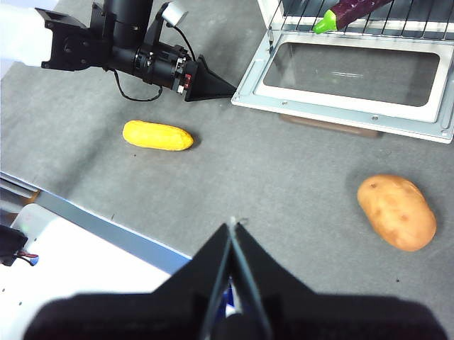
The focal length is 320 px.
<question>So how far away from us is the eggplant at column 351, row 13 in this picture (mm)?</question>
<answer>It's 413 mm away.</answer>
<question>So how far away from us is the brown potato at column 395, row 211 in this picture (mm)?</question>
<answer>It's 338 mm away.</answer>
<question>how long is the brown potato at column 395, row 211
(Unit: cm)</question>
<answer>That's around 8.9 cm.</answer>
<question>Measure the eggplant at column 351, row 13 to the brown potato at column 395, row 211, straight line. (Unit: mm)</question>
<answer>It's about 257 mm.</answer>
